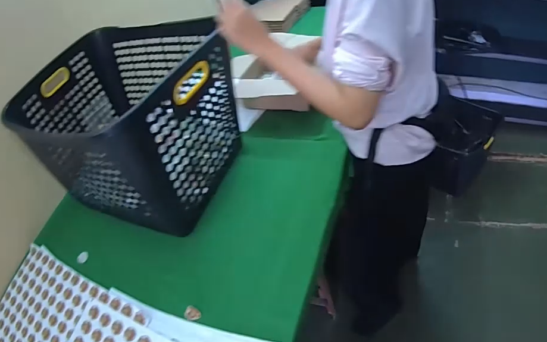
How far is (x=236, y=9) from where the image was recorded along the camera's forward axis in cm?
62.8

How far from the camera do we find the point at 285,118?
1.061 meters

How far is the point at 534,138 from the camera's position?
5.538ft

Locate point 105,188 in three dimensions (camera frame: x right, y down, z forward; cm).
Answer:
(-34.8, 4.0, 68.9)

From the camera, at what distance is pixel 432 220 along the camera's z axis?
1.595 m

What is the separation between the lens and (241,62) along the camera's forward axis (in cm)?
121.6

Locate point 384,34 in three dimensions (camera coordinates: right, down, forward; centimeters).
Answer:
(16.5, -21.4, 52.1)

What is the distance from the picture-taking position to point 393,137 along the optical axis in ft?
2.398

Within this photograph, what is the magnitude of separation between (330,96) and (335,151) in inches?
11.27

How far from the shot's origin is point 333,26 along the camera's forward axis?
0.568 m

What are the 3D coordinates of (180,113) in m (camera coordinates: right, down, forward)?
(-0.174, -0.101, 0.653)

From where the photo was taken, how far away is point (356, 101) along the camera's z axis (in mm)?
600

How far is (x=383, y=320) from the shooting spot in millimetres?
1272

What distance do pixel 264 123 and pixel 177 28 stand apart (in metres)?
0.366
